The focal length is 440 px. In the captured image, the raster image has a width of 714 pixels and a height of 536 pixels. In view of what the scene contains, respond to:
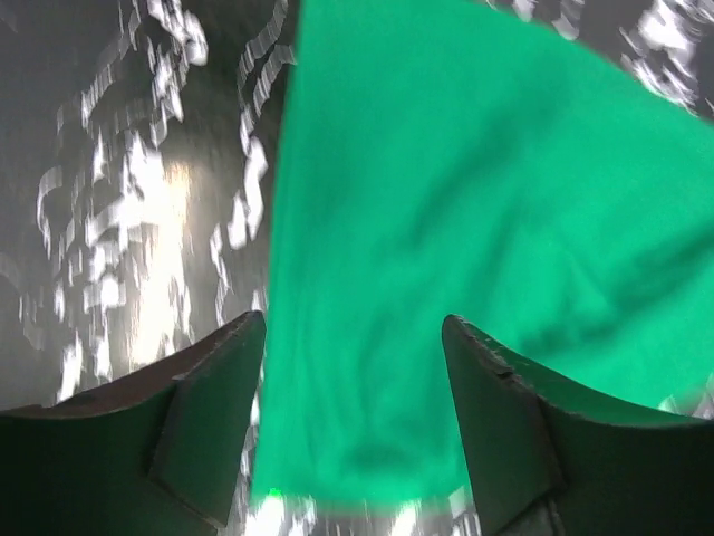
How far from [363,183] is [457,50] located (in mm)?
86

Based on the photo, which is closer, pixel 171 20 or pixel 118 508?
pixel 118 508

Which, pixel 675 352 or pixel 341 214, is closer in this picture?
pixel 341 214

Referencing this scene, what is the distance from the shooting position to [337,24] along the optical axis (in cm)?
21.7

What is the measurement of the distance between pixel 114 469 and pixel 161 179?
192 mm

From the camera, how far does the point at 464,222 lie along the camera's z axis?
0.841 feet

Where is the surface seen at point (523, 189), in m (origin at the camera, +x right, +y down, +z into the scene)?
(0.098, -0.049, 0.257)

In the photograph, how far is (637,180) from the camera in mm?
268

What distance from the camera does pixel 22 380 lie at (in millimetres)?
240

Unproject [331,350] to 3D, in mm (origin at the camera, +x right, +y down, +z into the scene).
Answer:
(-16, 47, 264)

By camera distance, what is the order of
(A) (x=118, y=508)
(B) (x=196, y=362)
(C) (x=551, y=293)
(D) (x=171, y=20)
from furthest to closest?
(C) (x=551, y=293) → (D) (x=171, y=20) → (B) (x=196, y=362) → (A) (x=118, y=508)

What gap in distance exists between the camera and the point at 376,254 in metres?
0.253

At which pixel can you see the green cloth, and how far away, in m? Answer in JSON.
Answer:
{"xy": [446, 213], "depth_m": 0.253}

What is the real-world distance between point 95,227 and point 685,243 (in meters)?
0.359

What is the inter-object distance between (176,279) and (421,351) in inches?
5.92

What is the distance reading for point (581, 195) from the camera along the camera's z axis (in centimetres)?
26.5

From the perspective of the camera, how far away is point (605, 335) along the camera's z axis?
294mm

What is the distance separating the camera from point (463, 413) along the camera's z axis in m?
0.123
